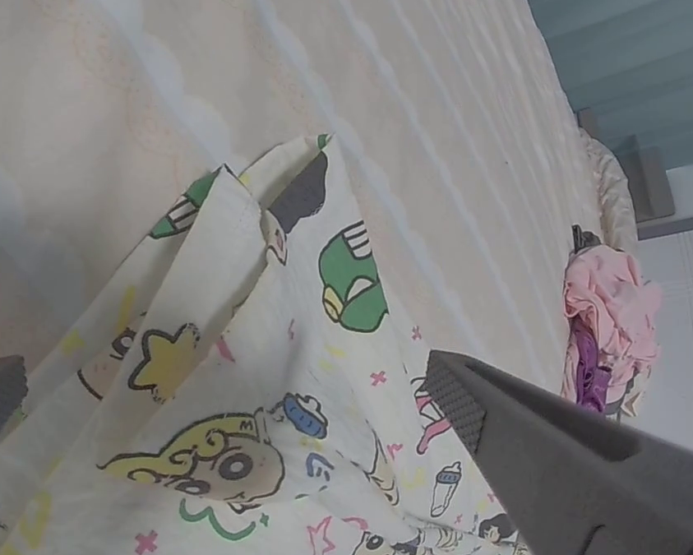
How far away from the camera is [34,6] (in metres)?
0.09

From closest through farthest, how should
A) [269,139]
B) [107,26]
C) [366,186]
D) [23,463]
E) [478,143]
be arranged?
[23,463] < [107,26] < [269,139] < [366,186] < [478,143]

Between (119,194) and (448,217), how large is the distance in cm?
24.5

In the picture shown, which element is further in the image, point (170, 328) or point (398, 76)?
point (398, 76)

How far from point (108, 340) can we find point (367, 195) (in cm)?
15.7

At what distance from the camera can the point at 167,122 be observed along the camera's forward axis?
0.434ft

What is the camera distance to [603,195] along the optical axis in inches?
46.48

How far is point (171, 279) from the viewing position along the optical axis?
0.381ft

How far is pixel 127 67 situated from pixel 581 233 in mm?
843

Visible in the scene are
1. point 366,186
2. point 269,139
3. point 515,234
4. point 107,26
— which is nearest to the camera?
point 107,26

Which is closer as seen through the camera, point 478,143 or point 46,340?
point 46,340

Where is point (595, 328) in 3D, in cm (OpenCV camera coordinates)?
(37.7, 9.1, 64.6)

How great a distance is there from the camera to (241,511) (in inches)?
5.53

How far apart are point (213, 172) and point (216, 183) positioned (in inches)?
0.87

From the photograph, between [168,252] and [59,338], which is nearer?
[59,338]

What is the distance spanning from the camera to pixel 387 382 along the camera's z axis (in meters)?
0.22

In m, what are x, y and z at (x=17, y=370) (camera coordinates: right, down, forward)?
(-0.070, 0.025, 0.079)

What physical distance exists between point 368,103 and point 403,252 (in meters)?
0.09

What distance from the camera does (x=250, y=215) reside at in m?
0.14

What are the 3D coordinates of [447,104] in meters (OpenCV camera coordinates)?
(0.090, -0.138, 0.345)

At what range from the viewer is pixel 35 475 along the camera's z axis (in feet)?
0.28

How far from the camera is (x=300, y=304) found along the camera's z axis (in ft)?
0.51

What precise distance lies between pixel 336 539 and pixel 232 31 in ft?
0.74
